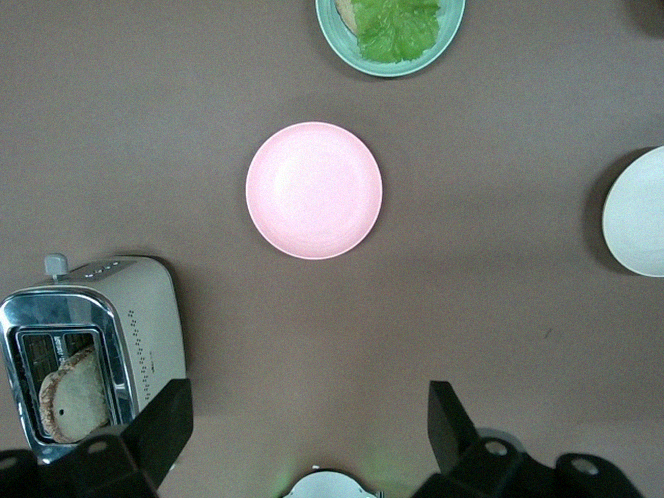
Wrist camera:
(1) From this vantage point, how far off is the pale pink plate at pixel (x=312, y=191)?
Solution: 61 cm
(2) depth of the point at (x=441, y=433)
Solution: 13 cm
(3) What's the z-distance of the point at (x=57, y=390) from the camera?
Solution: 48 cm
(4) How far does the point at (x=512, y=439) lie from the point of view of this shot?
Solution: 70 cm
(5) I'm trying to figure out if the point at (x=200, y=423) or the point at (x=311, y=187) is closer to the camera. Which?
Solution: the point at (x=311, y=187)
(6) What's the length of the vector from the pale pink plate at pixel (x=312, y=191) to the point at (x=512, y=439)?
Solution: 55 cm
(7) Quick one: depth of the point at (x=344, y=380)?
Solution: 68 cm
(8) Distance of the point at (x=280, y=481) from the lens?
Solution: 72 cm
